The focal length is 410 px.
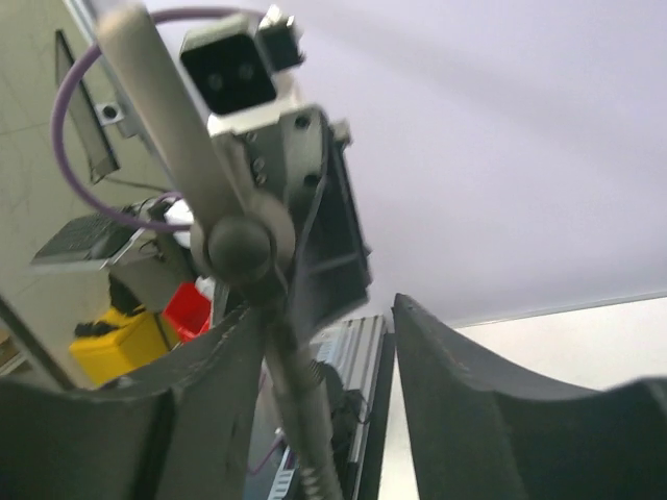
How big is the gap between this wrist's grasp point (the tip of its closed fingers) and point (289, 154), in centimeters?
8.0

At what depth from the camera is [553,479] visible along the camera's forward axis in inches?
2.00

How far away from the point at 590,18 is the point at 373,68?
0.305 meters

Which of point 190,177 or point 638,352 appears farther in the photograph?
point 638,352

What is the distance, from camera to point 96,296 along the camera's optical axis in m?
2.554

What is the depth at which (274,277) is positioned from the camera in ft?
0.444

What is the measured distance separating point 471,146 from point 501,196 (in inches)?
4.14

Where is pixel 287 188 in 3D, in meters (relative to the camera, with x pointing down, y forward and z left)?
(-0.030, 0.184, 0.021)

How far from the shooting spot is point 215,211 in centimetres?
12.1

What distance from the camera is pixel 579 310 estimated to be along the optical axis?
685mm

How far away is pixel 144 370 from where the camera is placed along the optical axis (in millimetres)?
82

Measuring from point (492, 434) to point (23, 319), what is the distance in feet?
9.274

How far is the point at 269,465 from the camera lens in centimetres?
64.1

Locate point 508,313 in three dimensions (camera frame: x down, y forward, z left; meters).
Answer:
(0.116, 0.813, -0.349)

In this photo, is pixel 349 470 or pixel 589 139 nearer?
pixel 349 470

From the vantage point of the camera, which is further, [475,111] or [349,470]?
[475,111]

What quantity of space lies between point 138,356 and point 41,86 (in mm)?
1614

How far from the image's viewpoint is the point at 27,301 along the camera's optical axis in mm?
2261

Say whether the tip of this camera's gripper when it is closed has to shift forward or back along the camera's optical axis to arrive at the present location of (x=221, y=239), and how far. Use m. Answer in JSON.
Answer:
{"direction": "back", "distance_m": 0.027}

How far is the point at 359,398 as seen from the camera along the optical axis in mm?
668

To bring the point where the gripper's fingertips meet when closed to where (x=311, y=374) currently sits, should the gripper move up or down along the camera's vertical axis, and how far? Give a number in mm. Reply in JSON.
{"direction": "down", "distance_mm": 28}

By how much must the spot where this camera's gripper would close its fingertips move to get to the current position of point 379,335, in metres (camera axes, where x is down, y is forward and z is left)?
(0.146, 0.674, -0.093)

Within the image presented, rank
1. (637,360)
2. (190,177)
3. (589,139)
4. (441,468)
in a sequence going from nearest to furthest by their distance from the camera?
(441,468) < (190,177) < (637,360) < (589,139)

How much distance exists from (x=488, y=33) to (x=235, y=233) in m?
0.616

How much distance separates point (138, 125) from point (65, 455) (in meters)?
0.811

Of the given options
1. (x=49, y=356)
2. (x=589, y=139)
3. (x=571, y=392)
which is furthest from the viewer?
(x=49, y=356)

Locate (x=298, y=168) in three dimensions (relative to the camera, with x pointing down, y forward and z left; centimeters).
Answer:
(-4.0, 18.7, 1.7)
